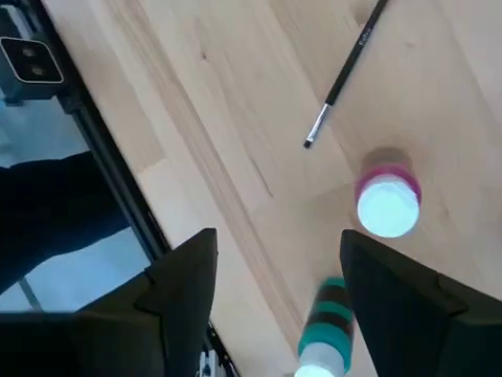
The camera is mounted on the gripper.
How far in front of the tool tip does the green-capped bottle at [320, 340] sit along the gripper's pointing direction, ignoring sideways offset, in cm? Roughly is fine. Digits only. 7
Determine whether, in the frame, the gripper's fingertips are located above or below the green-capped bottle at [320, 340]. above
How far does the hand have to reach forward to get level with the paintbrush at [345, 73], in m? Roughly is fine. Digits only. 0.16
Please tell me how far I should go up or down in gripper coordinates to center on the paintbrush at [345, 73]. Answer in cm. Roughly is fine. up by 5
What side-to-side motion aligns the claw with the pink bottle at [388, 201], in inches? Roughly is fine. right by 2
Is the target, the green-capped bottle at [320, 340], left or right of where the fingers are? right
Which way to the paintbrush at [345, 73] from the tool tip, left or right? right
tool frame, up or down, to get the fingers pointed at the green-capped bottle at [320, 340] down
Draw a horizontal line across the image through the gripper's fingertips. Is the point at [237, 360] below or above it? below
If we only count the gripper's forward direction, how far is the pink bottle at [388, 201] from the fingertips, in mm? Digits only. 47
